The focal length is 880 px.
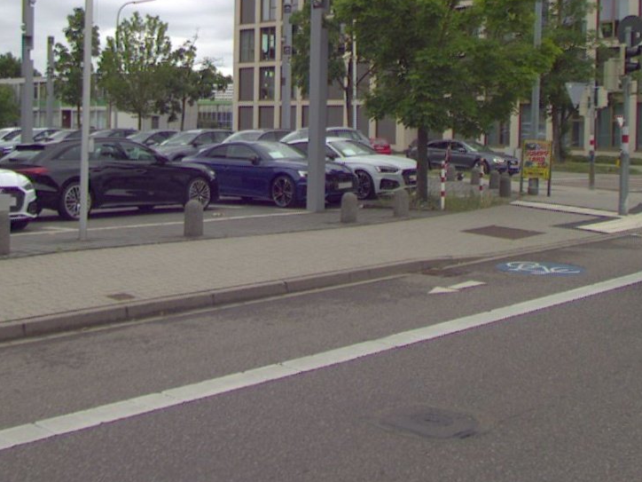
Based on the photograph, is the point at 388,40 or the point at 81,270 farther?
the point at 388,40

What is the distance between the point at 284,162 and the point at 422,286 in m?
9.41

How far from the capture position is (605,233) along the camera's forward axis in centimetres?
1463

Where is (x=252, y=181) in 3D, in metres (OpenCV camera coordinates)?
(-1.49, -1.20, 18.69)

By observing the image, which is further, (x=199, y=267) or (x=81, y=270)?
(x=199, y=267)

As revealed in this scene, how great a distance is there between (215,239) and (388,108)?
22.6 ft

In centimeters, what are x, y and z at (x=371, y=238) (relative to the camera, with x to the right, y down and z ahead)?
(66, -5, 1246)

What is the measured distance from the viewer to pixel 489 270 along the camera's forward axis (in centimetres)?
1055

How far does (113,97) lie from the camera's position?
40.1 meters

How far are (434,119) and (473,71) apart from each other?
2.91 m

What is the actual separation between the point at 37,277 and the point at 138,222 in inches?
239

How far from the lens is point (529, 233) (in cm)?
1405

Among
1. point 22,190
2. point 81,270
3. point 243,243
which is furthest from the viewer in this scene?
point 22,190

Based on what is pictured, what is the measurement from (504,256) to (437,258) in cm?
133

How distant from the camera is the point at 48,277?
27.5ft

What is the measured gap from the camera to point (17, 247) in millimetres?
10205

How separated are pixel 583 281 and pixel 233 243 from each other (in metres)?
4.06

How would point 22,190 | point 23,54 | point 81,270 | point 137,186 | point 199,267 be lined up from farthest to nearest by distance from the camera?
point 23,54, point 137,186, point 22,190, point 199,267, point 81,270

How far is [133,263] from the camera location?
369 inches

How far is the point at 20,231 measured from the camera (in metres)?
13.0

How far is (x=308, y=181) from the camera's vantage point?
1720 cm

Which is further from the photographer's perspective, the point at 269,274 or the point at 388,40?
the point at 388,40

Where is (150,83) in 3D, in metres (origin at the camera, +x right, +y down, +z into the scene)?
(-8.01, -7.06, 40.30)
